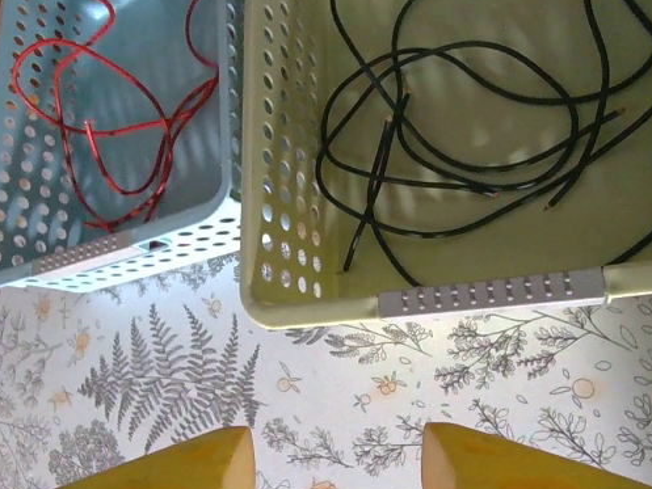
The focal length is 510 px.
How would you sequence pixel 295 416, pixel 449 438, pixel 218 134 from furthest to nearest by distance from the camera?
1. pixel 218 134
2. pixel 295 416
3. pixel 449 438

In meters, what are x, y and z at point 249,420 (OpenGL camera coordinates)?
(-0.046, -0.105, -0.304)

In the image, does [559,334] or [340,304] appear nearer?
[340,304]

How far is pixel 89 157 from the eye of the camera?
1.408 ft

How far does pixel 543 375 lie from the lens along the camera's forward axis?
24.0 cm

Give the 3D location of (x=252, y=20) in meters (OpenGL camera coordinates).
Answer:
(-0.039, 0.118, -0.271)

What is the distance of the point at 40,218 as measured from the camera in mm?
378

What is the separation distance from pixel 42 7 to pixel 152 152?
168 millimetres

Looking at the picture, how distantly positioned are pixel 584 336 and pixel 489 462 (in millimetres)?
191

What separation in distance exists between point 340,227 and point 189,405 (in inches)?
5.92

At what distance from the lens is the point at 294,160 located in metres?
0.282

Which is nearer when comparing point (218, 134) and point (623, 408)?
point (623, 408)

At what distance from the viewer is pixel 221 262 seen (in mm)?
345

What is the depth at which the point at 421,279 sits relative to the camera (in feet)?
0.906

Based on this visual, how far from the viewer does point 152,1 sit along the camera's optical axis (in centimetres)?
44.9

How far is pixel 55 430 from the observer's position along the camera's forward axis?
1.229ft

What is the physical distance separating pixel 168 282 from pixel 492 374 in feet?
0.740
